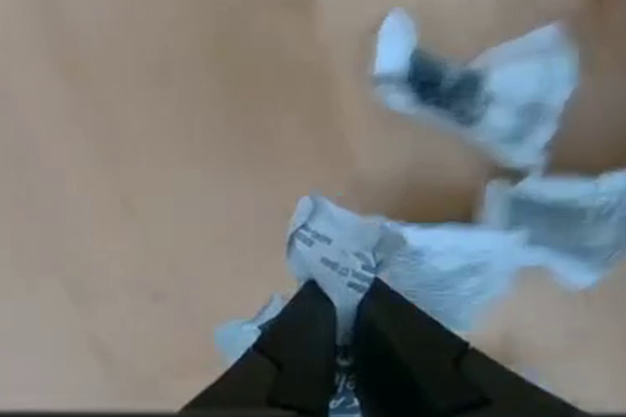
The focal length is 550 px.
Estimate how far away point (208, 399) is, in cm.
6.0
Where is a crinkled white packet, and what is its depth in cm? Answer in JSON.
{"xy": [493, 98], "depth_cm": 15.4}
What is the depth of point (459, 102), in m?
0.155
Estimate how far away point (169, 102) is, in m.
0.158
